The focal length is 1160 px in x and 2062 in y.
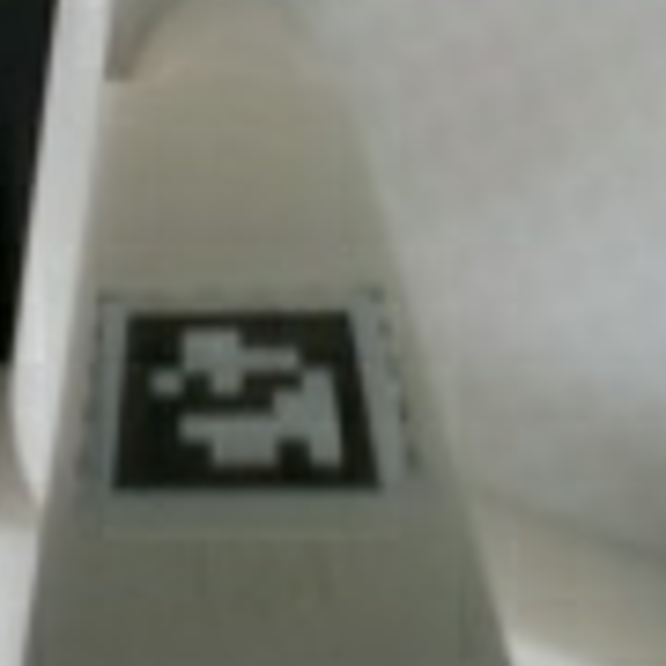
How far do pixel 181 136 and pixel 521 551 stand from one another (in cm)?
7.9

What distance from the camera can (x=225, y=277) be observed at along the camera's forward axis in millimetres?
101

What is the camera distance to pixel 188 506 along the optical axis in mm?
78

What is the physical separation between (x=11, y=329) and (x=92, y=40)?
0.148 feet

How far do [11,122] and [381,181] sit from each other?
2.21 inches

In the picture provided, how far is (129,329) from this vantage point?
0.095 meters

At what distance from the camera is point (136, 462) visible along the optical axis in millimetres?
81

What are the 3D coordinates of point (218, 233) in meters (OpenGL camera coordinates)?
(-0.010, 0.005, -0.107)

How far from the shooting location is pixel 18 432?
0.530ft

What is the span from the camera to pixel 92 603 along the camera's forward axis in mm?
71

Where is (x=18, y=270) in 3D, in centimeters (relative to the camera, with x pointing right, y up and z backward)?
(-4.8, 0.5, -17.6)

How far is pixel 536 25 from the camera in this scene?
0.575ft

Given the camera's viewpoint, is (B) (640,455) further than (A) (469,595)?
Yes

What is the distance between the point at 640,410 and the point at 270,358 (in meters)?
0.110

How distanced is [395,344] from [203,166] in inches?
1.24

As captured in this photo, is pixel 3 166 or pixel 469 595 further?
pixel 3 166

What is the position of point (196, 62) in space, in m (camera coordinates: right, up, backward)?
(-0.017, 0.019, -0.143)

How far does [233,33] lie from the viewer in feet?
0.523

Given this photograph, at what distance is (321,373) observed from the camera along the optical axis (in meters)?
0.091

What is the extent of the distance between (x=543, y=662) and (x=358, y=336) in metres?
0.080
